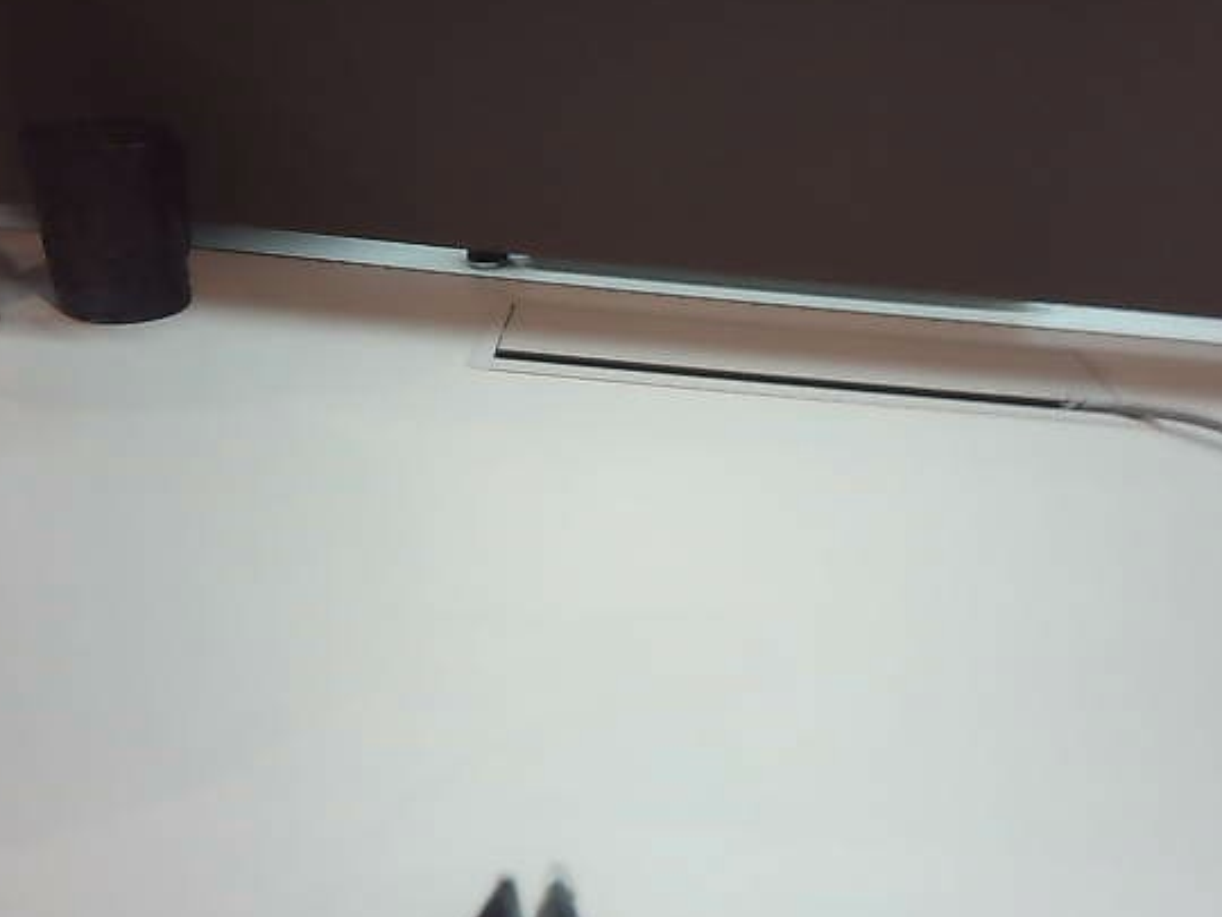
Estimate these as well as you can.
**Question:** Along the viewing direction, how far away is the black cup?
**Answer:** 57.5cm.

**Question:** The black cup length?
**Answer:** 11.1cm.

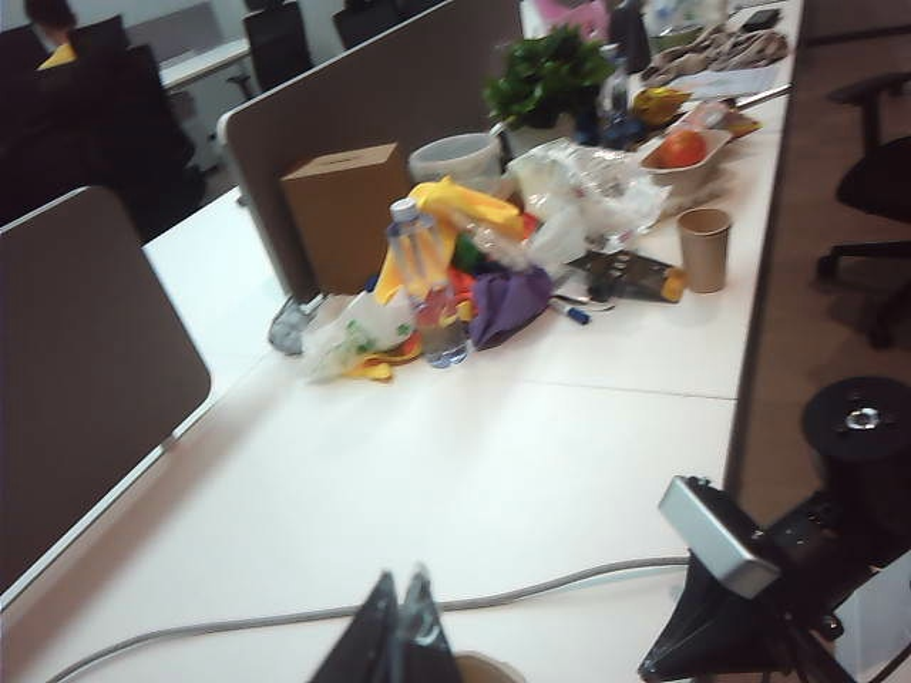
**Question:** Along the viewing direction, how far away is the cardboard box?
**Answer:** 99.4cm.

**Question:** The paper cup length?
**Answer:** 12.0cm.

